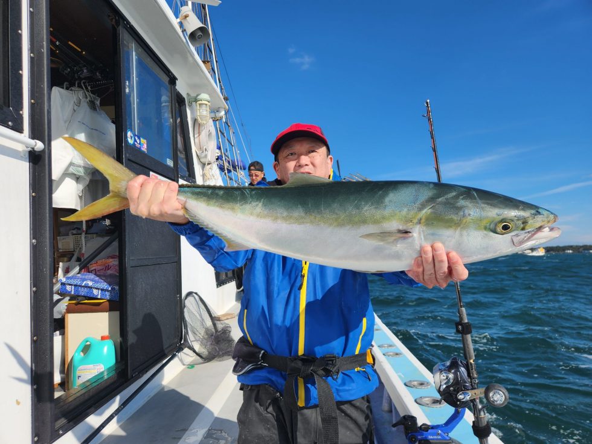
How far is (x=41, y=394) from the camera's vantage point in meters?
2.59

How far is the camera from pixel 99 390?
3402mm

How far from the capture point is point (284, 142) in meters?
2.93

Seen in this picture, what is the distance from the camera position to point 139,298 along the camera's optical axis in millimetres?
4047

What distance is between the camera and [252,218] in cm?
224

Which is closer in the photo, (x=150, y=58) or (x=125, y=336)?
(x=125, y=336)

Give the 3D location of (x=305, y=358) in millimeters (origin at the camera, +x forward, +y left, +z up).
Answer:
(2283, -62, -909)

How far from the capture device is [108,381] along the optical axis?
359cm

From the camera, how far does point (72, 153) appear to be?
13.0ft

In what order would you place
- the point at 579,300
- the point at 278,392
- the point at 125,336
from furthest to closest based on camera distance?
the point at 579,300 > the point at 125,336 > the point at 278,392

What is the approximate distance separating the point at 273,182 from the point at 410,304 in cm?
1365

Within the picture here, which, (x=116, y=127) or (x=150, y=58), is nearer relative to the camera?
(x=116, y=127)

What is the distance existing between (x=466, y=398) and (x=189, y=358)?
13.4ft

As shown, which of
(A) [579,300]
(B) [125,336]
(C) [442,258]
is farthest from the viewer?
(A) [579,300]

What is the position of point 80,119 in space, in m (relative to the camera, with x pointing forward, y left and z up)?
(4.36, 2.74, 1.30)

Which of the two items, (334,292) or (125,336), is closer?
(334,292)

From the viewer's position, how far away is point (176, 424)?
3533mm

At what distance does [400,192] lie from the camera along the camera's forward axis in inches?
82.3

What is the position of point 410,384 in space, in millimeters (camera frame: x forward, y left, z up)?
(3684, -1230, -1746)

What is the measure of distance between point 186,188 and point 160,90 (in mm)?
3715

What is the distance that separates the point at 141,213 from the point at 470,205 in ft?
6.82

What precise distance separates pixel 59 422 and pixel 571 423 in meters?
7.36

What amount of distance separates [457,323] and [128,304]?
338 centimetres
